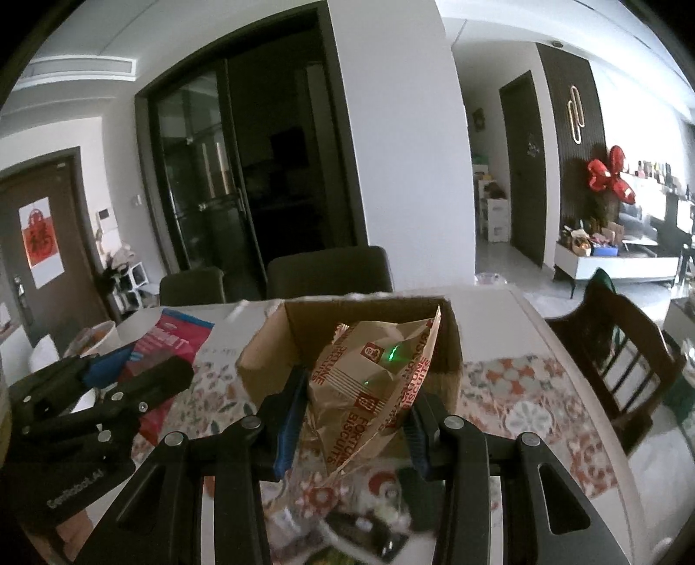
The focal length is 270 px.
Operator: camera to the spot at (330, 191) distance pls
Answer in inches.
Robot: 58.8 inches from the camera.
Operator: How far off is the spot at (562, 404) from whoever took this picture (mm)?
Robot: Somewhere near 281 millimeters.
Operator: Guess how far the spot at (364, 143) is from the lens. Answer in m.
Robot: It's 1.184 meters away.
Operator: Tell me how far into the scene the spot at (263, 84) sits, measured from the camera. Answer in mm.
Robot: About 1197 millimeters from the camera.
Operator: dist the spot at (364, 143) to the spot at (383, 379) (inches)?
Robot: Around 53.5 inches.
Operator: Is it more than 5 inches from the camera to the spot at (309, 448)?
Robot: yes
